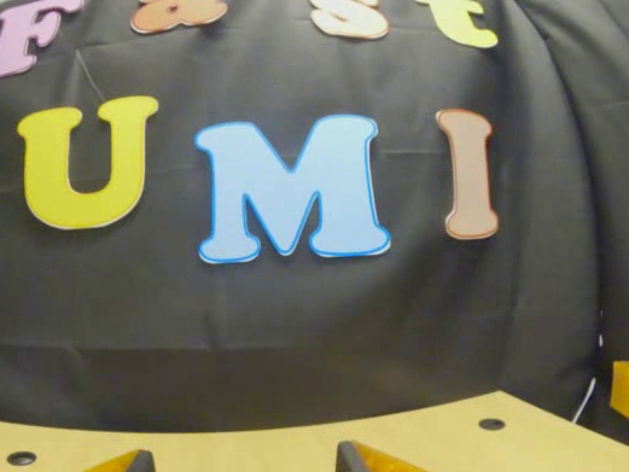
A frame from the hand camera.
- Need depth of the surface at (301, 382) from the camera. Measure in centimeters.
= 77.4
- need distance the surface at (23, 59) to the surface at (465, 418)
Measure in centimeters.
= 146.0
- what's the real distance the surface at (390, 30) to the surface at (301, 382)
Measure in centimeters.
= 100.9
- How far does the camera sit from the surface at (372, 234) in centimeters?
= 82.5
